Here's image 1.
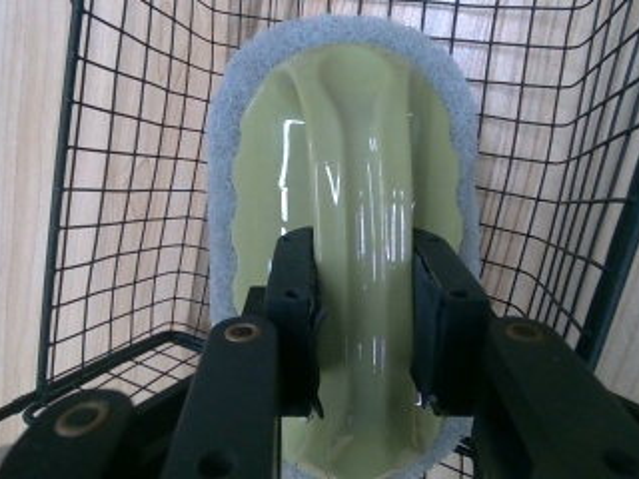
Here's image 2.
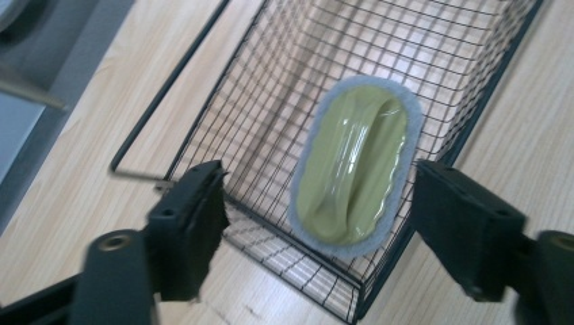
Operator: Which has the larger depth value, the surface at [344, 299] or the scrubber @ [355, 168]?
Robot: The surface at [344, 299].
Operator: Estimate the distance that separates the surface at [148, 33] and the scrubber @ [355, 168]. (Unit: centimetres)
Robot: 28.6 centimeters.
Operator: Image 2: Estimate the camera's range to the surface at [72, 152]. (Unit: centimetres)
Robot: 33.8 centimeters.
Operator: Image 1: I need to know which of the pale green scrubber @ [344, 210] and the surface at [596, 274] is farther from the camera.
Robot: The surface at [596, 274].
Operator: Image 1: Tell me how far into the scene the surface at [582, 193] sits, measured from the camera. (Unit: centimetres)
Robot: 15.5 centimeters.
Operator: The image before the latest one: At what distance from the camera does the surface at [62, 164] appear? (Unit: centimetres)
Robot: 12.6 centimeters.
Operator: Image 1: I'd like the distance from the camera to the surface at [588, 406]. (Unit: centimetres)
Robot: 5.6 centimeters.
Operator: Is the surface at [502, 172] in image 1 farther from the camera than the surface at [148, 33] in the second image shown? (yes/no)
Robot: No.
